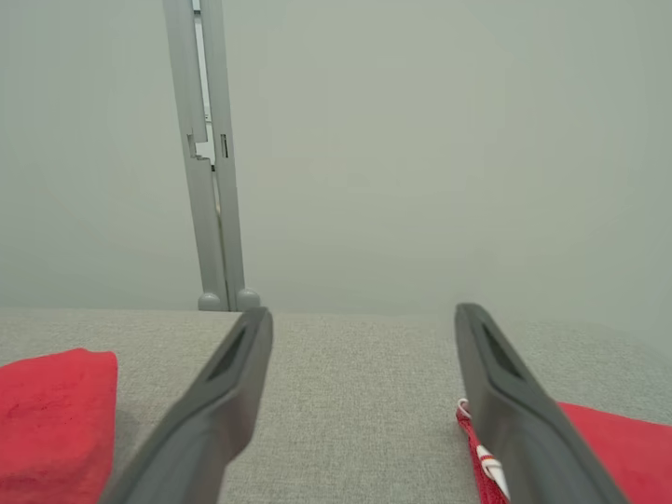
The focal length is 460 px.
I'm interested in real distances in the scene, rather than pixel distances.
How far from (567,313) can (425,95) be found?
444 mm

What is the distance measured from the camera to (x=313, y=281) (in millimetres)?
796

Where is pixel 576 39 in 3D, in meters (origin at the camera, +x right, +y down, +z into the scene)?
(0.333, -0.294, 0.642)

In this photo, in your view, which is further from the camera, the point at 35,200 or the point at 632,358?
the point at 35,200

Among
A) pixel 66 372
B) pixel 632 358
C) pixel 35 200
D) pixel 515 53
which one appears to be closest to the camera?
pixel 66 372

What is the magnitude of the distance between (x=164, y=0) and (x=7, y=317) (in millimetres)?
458

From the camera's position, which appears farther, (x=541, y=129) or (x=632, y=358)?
(x=541, y=129)

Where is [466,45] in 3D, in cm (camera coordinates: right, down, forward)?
(18.3, -28.8, 65.4)

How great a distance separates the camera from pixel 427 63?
666mm

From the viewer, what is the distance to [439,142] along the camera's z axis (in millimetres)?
702

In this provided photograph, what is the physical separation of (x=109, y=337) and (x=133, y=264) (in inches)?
15.56

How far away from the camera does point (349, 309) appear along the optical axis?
81.0 centimetres

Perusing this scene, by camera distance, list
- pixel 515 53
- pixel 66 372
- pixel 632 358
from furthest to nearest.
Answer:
pixel 515 53 → pixel 632 358 → pixel 66 372

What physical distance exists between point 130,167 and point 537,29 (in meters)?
0.626

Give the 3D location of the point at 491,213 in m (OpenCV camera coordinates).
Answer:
(0.249, -0.060, 0.735)

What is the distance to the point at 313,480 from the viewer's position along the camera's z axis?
26.2 cm

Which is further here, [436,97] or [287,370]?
[436,97]

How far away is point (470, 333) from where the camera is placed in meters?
0.096

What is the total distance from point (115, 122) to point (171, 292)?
0.936 ft

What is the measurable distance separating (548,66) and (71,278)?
2.712 feet

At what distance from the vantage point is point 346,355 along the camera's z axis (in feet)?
1.277

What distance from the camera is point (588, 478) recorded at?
63mm

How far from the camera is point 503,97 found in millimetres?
674
